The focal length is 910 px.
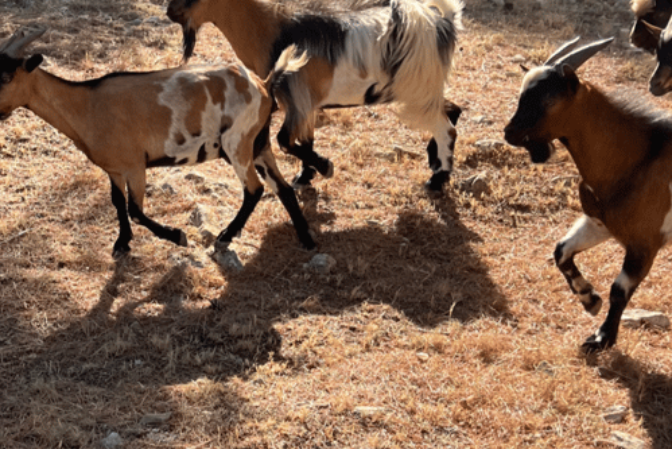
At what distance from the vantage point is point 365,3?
7.92 metres

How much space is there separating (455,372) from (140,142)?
2.48 metres

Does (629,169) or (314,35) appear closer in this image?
(629,169)

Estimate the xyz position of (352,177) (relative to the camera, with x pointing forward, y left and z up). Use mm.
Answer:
(7482, -131, 389)

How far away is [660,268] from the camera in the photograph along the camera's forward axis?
6385 mm

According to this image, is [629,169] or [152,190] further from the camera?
[152,190]

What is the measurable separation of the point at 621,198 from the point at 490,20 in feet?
20.8

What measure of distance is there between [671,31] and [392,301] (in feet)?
10.0

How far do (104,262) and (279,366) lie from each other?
1.70 meters

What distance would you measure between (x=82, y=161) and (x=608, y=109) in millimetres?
4201

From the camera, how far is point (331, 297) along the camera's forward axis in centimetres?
585

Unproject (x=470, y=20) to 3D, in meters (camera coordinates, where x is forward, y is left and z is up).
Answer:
(10.97, -1.62, 2.45)

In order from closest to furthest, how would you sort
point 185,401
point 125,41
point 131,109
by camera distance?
point 185,401, point 131,109, point 125,41

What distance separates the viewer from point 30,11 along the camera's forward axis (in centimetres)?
984

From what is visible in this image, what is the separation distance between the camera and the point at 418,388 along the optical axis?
4.87 meters

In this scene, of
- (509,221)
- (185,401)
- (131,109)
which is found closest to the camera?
(185,401)

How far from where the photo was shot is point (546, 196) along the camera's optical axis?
7276mm

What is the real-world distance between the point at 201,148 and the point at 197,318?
1230 mm

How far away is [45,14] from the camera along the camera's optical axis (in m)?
9.87

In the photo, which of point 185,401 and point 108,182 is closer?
point 185,401

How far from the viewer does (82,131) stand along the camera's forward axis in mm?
5789

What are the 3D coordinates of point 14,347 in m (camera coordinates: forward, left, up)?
(5.02, 1.80, -0.69)

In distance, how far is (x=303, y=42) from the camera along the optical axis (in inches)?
273
